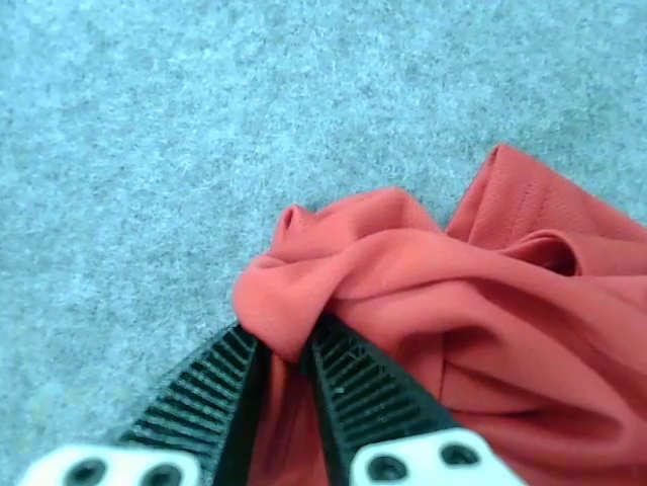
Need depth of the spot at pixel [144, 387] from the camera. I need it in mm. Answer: 142 mm
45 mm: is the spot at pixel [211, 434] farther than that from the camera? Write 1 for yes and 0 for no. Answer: 1
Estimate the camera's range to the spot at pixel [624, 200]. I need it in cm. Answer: 15.1 cm
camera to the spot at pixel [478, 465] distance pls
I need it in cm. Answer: 7.2 cm
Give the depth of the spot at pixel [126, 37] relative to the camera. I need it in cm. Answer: 16.0 cm
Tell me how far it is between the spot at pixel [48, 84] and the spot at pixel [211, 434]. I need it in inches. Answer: 5.3 in
